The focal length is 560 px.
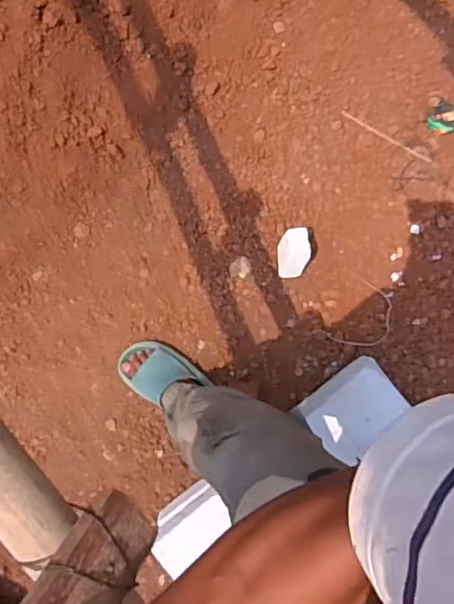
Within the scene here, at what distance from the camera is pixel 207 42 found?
1.363 meters

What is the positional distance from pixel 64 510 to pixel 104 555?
0.050 m

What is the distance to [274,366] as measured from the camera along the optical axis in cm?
135.0

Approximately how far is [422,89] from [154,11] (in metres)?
0.694

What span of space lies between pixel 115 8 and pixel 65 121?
0.320 metres

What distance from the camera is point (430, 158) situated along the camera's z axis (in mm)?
1393

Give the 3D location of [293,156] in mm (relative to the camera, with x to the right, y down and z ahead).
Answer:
(162, -366, 1388)

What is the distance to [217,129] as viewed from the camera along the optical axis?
136.7 cm

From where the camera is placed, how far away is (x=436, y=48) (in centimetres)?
139.8

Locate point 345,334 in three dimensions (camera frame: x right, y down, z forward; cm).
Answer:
(27.0, 7.0, 136.1)

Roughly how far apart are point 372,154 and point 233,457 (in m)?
0.940

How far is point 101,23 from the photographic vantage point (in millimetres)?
1291

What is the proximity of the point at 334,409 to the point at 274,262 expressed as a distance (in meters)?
0.359

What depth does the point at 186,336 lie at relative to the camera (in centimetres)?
134.9

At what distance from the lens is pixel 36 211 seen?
1.320 metres

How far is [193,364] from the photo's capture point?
52.05 inches

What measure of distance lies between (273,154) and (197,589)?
1.180 m

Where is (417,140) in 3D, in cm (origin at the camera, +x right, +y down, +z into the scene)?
(46.0, -40.0, 139.0)
